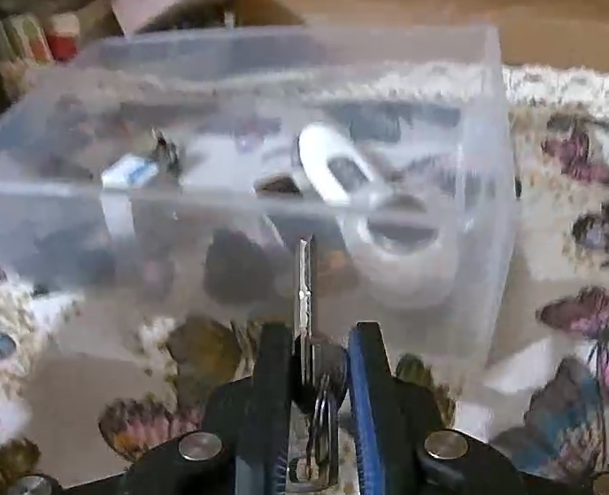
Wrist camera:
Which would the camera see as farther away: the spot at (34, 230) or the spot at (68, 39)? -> the spot at (68, 39)
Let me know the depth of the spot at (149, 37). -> 31.8 cm
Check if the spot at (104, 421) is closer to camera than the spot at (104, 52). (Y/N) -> Y
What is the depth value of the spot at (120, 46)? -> 32.8 cm
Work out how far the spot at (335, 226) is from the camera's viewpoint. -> 17.6 cm
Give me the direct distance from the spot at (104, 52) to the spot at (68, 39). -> 6.5 cm
